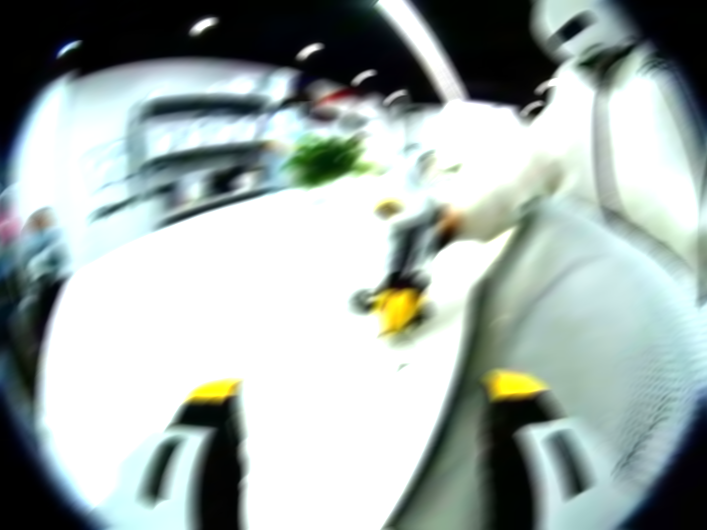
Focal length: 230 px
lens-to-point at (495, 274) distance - 34.1 cm.
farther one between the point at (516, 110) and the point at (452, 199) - The point at (516, 110).
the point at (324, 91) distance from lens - 317.6 cm.
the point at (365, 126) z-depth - 396.1 cm.
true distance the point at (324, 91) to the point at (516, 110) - 384.5 cm.
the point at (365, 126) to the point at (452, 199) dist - 456.6 cm.
